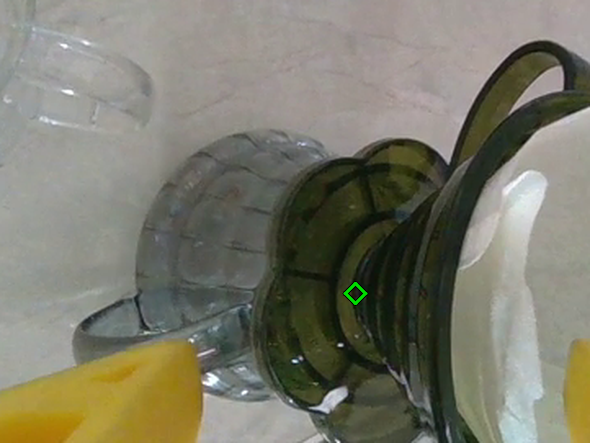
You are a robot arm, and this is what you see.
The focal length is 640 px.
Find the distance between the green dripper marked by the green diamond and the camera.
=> 189 mm
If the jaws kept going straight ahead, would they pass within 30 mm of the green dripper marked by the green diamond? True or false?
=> false
